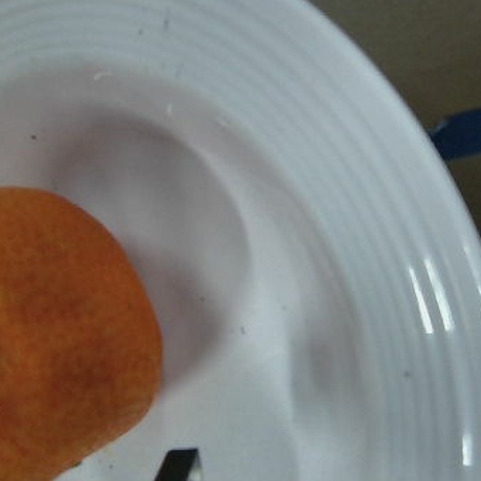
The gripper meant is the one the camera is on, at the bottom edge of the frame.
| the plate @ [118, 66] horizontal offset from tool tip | 5.7cm left |
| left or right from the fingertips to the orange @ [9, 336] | left |
